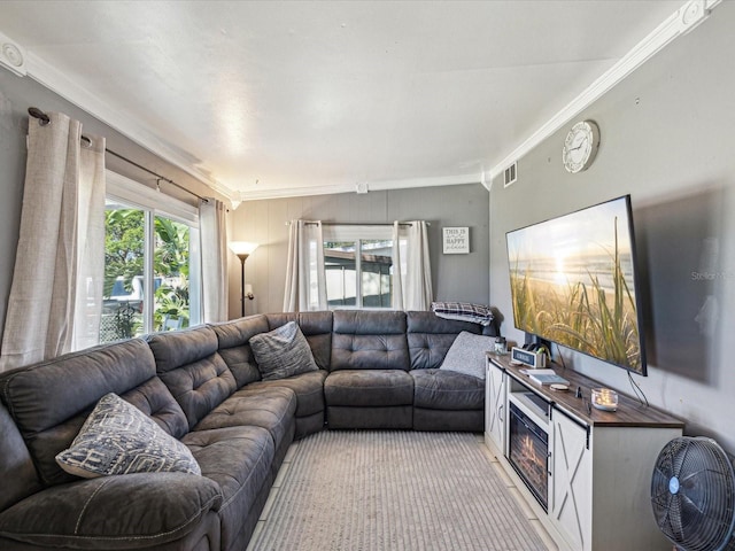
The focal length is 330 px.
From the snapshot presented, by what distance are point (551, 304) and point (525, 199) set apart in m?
1.22

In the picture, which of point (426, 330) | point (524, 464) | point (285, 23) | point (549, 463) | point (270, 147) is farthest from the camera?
point (426, 330)

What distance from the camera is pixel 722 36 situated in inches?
50.7

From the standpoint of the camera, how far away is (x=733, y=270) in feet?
4.14

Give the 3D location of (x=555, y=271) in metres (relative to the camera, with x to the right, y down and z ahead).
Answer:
(1.20, -0.03, 2.08)

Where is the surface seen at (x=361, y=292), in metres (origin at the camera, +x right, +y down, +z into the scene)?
(-0.08, 0.21, 4.10)

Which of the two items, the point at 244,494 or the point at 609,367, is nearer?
the point at 244,494

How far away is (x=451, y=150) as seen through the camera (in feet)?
9.93

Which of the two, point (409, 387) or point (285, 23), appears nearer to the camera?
point (285, 23)

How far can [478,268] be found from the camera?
3.93m

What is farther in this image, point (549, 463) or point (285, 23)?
point (549, 463)

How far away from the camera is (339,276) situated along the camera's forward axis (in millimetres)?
4102

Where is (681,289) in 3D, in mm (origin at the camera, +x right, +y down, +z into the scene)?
(1414, 65, 1470)

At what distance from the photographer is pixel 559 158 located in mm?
2420

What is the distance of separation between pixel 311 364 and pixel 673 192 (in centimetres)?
294

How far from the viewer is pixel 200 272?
3303 millimetres

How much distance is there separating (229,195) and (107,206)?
1.81 m

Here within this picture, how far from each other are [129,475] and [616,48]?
289cm

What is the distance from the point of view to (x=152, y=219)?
8.73ft

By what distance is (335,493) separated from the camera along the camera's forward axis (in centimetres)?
207

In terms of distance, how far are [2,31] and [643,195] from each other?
314 centimetres

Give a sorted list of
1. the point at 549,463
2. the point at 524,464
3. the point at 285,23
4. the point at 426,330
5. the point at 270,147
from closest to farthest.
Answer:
1. the point at 285,23
2. the point at 549,463
3. the point at 524,464
4. the point at 270,147
5. the point at 426,330

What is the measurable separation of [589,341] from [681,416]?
0.46 meters
